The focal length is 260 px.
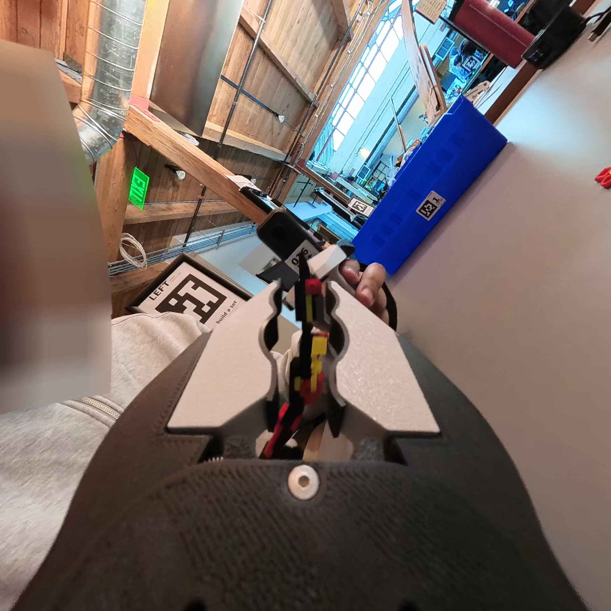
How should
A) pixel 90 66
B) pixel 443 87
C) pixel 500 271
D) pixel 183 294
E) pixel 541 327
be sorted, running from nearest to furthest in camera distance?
pixel 541 327 → pixel 500 271 → pixel 183 294 → pixel 90 66 → pixel 443 87

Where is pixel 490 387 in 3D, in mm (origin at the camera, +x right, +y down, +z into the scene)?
(97, 43, 134)

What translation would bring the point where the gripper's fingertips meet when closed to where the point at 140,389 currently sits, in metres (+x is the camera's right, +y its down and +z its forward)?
(-0.210, 0.121, 0.174)

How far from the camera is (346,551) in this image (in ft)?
0.136

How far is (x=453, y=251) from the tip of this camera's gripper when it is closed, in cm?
23.6

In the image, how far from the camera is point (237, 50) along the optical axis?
326.3 centimetres

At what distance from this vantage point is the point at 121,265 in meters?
3.254

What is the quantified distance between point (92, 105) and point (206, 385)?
8.212 ft

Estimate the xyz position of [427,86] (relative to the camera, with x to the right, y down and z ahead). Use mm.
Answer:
(479, -861, 1007)

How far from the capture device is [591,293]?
0.119 m

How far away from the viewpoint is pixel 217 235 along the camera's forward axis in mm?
4707

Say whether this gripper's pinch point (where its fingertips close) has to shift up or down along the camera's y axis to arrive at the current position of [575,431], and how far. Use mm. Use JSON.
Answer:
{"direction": "down", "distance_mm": 59}

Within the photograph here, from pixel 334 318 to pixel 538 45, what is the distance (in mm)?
716

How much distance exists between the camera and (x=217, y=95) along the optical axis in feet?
11.267

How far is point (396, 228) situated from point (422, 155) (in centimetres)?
11.5

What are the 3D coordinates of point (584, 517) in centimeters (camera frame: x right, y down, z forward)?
(8.3, 6.3, 7.6)

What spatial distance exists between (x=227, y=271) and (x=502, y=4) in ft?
18.791

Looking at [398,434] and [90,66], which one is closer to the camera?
[398,434]

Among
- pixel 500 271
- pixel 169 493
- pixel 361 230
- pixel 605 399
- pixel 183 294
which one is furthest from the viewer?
pixel 183 294

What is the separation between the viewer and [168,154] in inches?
81.53

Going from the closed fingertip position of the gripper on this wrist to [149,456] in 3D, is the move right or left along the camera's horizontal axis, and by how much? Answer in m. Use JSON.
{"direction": "left", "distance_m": 0.035}

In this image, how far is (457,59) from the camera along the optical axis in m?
3.964

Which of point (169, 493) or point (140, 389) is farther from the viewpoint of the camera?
point (140, 389)

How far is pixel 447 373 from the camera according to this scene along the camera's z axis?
17.2 centimetres

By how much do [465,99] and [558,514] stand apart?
49.3 centimetres

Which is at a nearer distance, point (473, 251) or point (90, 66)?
point (473, 251)

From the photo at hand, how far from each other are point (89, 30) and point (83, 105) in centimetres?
39.8
